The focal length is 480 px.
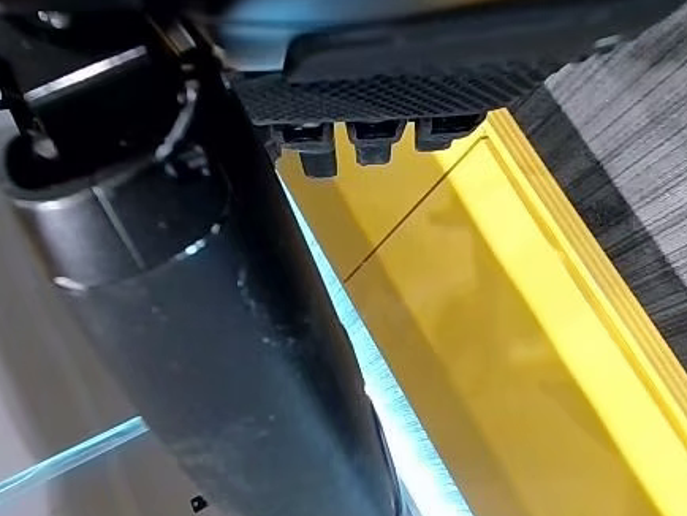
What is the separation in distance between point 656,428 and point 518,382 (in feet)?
0.576

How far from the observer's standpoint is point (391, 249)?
0.813 meters

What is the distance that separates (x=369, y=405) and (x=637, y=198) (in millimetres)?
728

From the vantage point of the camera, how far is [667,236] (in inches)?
26.44

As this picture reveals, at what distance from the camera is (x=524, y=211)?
59.7 centimetres

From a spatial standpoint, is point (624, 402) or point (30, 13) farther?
point (624, 402)

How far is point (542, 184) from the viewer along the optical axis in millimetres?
593

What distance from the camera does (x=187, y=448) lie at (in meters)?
0.076

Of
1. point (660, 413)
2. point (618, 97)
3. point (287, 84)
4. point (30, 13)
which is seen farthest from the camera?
point (618, 97)

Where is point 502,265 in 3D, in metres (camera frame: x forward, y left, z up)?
(0.646, -0.211, -0.010)

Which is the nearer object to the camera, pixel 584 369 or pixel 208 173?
pixel 208 173

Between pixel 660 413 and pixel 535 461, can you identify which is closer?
pixel 660 413

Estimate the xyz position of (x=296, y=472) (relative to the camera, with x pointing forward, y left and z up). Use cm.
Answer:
(8.1, 0.8, -3.7)

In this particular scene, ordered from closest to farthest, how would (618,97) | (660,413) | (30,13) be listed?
1. (30,13)
2. (660,413)
3. (618,97)

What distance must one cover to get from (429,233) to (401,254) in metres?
0.078

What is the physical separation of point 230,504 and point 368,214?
2.490ft

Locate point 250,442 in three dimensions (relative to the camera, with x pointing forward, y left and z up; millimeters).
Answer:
(75, 15, -29)

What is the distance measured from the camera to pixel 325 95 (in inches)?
3.06

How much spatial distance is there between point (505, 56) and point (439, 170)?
2.096 feet

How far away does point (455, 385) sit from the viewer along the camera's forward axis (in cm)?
79.3

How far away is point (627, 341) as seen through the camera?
1.805 feet

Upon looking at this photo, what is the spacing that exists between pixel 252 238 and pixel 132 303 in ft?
0.057

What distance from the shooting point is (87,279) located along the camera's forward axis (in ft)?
0.191
